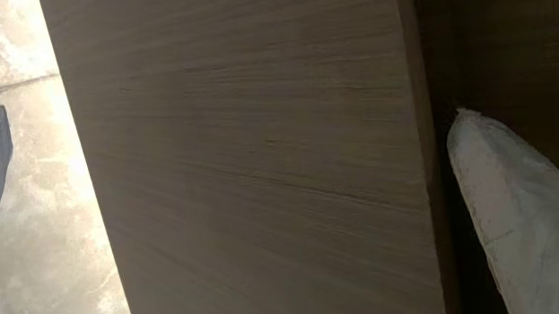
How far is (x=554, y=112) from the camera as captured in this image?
0.384 feet

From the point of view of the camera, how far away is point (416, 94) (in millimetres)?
134

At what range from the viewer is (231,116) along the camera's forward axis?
18.6 cm

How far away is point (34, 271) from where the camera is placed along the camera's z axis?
0.535m

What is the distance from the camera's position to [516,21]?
11.8cm

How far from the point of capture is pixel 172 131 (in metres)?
0.230

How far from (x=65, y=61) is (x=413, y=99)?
24.3 centimetres

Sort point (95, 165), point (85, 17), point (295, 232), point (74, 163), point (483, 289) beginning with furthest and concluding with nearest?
point (74, 163)
point (95, 165)
point (85, 17)
point (295, 232)
point (483, 289)

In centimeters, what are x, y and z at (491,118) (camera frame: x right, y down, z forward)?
(4.3, -0.8, 12.7)

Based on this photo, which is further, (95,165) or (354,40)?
(95,165)

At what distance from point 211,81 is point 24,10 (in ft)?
1.325

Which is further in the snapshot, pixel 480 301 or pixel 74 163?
pixel 74 163

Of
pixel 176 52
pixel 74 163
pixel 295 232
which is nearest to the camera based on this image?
pixel 295 232

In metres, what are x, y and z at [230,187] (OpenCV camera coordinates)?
(-0.018, 0.010, 0.201)

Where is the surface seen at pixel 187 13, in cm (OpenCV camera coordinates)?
(-3.1, -4.8, 19.1)

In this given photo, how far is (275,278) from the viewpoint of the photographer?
19.5 centimetres

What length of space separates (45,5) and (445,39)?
0.260 meters

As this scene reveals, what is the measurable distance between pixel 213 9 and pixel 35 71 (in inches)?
16.03

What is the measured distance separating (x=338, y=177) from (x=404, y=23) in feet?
0.142

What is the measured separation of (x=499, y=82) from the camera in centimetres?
12.4

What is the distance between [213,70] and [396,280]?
86 mm

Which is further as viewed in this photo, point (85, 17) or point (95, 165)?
point (95, 165)

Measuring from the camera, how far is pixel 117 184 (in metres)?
0.309
